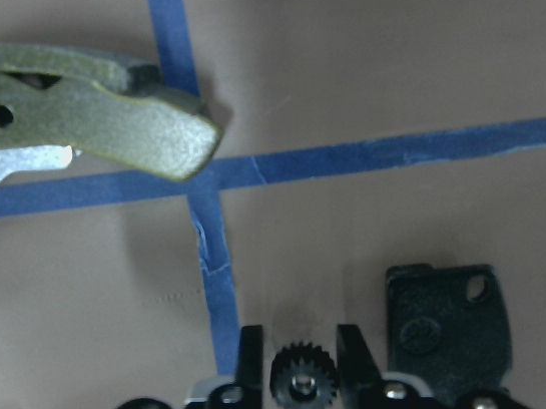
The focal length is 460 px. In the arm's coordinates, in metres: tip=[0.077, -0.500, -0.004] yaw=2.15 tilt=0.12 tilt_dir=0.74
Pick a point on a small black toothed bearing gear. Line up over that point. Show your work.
Small black toothed bearing gear: pixel (303, 384)
Spot straight below the gripper: (299, 353)
Error right in the image ≈ -0.001 m
Error up in the image ≈ -0.003 m
Image right, in the arm's axes = (cos(yaw), sin(yaw)) = (cos(2.15), sin(2.15)) = (-0.547, 0.837)
Image up, in the arm's axes = (-sin(yaw), cos(yaw)) = (-0.837, -0.547)
Move = error right · image right + error up · image up = -0.001 · (-0.547, 0.837) + (-0.003) · (-0.837, -0.547) = (0.003, 0.001) m
Target = tip + move = (0.077, -0.500) + (0.003, 0.001) = (0.080, -0.499) m
Distance to move = √(0.003² + 0.001²) = 0.003 m
Lined up already (within 0.02 m)? 0.003 < 0.02, so yes
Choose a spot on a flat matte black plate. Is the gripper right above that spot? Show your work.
Flat matte black plate: pixel (449, 319)
Spot straight below the gripper: (299, 353)
Error right in the image ≈ 0.048 m
Error up in the image ≈ 0.015 m
Image right, in the arm's axes = (cos(yaw), sin(yaw)) = (cos(2.15), sin(2.15)) = (-0.547, 0.837)
Image up, in the arm's axes = (-sin(yaw), cos(yaw)) = (-0.837, -0.547)
Move = error right · image right + error up · image up = 0.048 · (-0.547, 0.837) + 0.015 · (-0.837, -0.547) = (-0.039, 0.032) m
Target = tip + move = (0.077, -0.500) + (-0.039, 0.032) = (0.038, -0.468) m
Distance to move = √((-0.039)² + 0.032²) = 0.050 m
Lined up (within 0.02 m)? 0.050 ≥ 0.02, so no
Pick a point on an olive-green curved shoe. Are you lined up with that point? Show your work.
Olive-green curved shoe: pixel (91, 130)
Spot straight below the gripper: (299, 353)
Error right in the image ≈ -0.056 m
Error up in the image ≈ 0.081 m
Image right, in the arm's axes = (cos(yaw), sin(yaw)) = (cos(2.15), sin(2.15)) = (-0.547, 0.837)
Image up, in the arm's axes = (-sin(yaw), cos(yaw)) = (-0.837, -0.547)
Move = error right · image right + error up · image up = -0.056 · (-0.547, 0.837) + 0.081 · (-0.837, -0.547) = (-0.037, -0.091) m
Target = tip + move = (0.077, -0.500) + (-0.037, -0.091) = (0.040, -0.591) m
Distance to move = √((-0.037)² + (-0.091)²) = 0.098 m
Lined up (within 0.02 m)? 0.098 ≥ 0.02, so no
